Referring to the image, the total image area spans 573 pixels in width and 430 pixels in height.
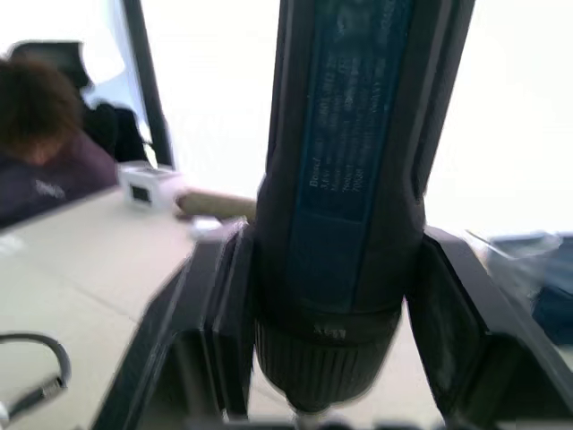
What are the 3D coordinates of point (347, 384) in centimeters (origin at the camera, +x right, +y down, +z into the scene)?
(1.5, 4.2, 8.5)

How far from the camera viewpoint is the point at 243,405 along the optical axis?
0.065 meters

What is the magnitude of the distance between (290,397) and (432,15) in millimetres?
91

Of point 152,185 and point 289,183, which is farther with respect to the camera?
point 152,185

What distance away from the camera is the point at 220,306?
2.39 inches

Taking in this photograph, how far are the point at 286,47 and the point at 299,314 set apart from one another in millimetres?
54

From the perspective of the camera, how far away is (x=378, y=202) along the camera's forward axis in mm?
65

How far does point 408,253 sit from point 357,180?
0.020m

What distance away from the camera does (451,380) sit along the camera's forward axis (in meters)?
0.064

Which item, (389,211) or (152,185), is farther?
(152,185)

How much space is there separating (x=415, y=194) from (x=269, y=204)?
0.029m

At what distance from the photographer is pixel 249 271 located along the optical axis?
0.071 meters

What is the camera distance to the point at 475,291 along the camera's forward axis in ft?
0.200

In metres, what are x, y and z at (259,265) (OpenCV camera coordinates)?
(-0.006, 0.012, 0.078)

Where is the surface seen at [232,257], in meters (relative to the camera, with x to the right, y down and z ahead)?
(-0.011, 0.010, 0.074)

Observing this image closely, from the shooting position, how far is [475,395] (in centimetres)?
6.0

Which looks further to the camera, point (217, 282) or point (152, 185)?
point (152, 185)

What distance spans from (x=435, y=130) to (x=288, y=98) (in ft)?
0.091

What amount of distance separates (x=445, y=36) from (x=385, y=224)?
0.112 ft

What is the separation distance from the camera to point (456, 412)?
63mm

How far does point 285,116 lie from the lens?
2.56 inches
